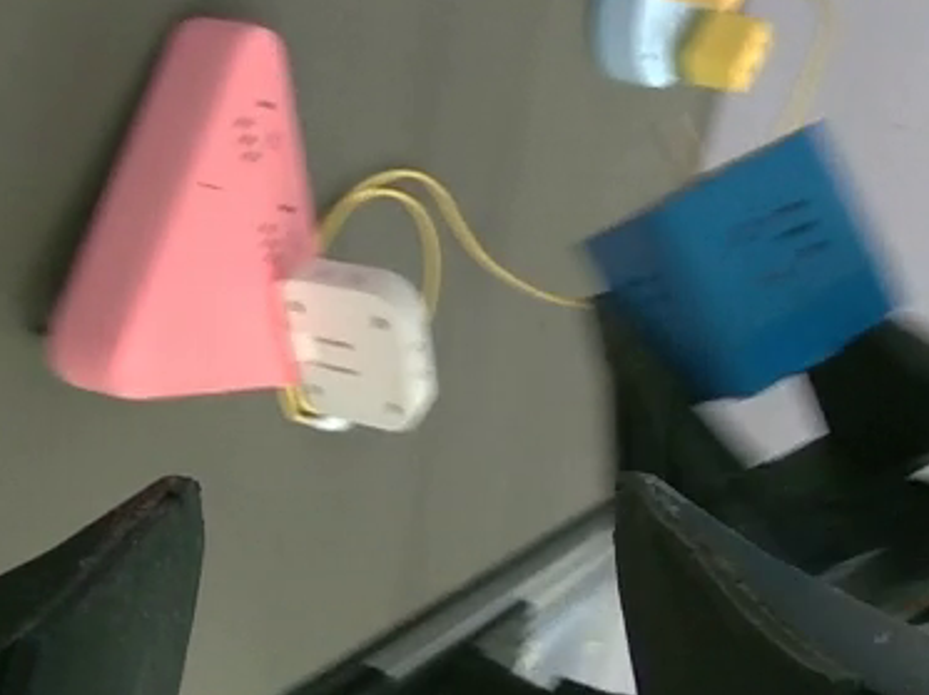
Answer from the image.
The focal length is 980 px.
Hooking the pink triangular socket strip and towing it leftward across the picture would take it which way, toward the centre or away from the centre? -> away from the centre
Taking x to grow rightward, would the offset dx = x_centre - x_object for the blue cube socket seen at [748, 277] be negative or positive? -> negative
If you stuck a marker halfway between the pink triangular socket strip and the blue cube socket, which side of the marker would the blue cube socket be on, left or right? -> right
